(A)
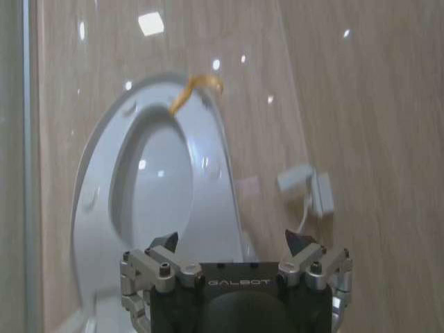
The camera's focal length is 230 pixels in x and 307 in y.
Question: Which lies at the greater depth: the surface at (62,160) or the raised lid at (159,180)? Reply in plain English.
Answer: The surface at (62,160), I'd say.

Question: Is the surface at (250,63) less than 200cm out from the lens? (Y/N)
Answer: Y.

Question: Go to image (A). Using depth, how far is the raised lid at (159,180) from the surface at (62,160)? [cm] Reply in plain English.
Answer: Around 60.0cm, point to point.

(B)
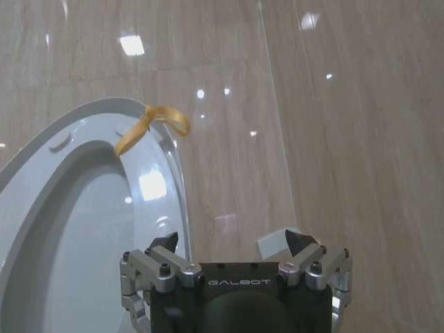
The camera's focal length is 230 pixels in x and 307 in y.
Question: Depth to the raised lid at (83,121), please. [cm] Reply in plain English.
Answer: Depth: 44.7cm.

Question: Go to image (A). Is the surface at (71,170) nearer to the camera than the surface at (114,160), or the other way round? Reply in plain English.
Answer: The surface at (114,160) is closest.

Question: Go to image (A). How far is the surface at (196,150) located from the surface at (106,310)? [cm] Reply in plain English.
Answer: Looks like 31.9cm.

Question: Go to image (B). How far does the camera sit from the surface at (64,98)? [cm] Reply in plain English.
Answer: 75.2cm or so.

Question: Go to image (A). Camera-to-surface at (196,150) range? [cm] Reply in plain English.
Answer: About 51.7cm from the camera.

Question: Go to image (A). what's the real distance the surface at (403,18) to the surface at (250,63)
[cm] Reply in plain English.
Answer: That's roughly 60.5cm.

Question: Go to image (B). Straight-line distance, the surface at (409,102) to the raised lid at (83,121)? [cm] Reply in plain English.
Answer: roughly 54.2cm

